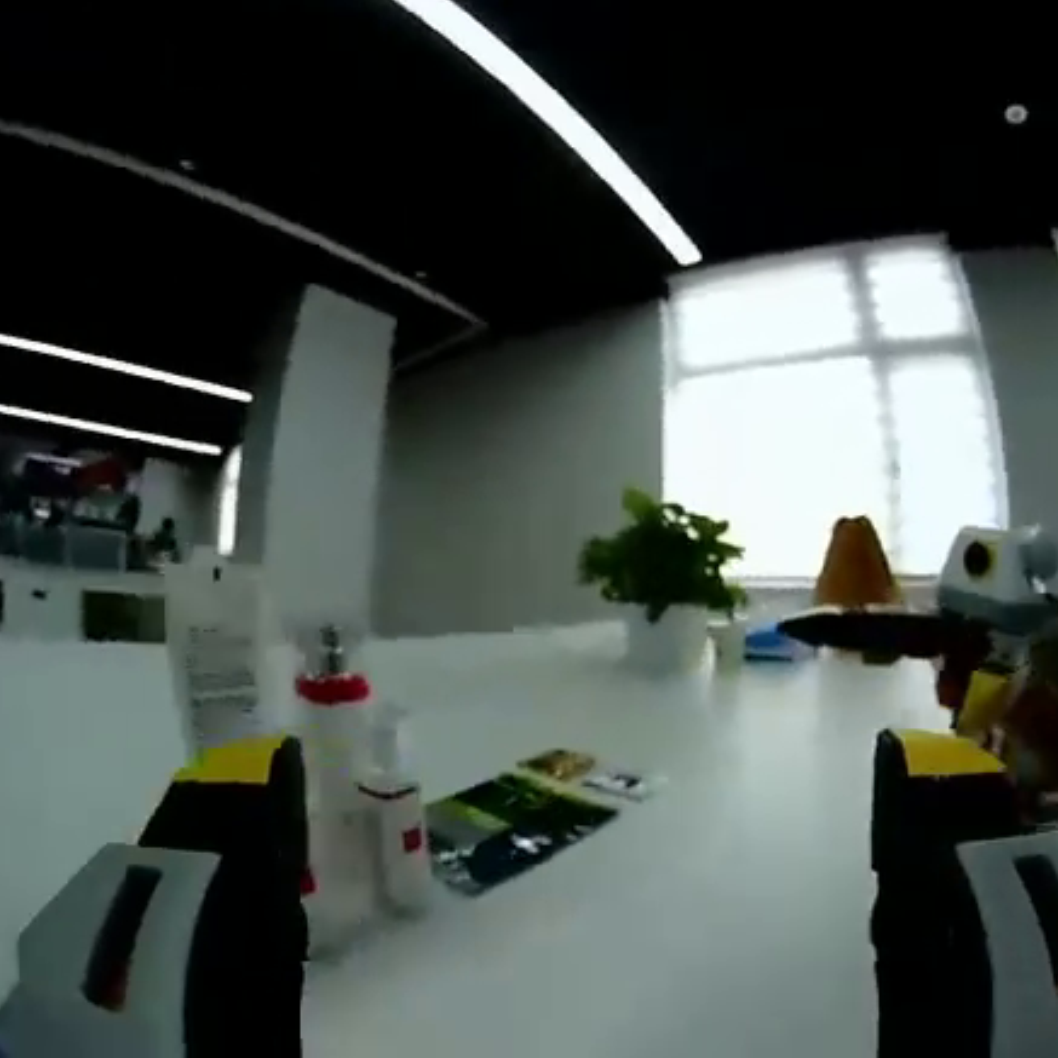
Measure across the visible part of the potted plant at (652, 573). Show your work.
Physical size ≈ 27.8 cm
Opposite edges: (605, 538), (708, 614)
Size in pixels = √((708 - 605)² + (614 - 538)²) = 128 px
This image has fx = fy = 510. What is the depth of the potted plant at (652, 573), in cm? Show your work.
Depth = focal length × physical size / size in pixels = 510 × 27.8 / 128 = 110.8 cm
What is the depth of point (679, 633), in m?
0.98
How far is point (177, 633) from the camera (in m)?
0.17
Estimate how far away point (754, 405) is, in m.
2.52
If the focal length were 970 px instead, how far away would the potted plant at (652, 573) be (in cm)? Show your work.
Depth = focal length × physical size / size in pixels = 970 × 27.8 / 128 = 210.7 cm
